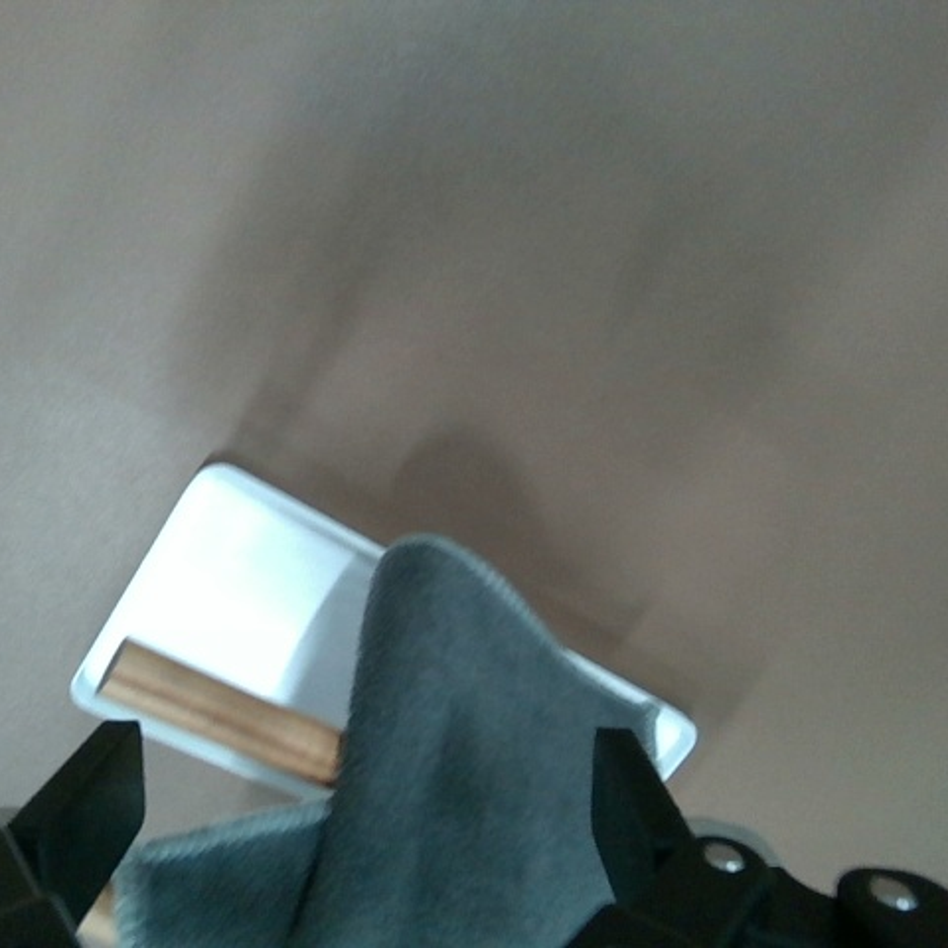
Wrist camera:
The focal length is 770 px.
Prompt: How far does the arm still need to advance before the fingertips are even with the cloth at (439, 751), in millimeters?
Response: 32 millimeters.

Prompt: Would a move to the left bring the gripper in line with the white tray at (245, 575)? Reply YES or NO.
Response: YES.

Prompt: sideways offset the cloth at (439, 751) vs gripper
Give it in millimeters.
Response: Right 16 millimeters.

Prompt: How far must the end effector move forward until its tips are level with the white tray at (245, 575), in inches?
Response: 4.5 inches.

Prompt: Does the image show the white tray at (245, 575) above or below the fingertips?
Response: Above.

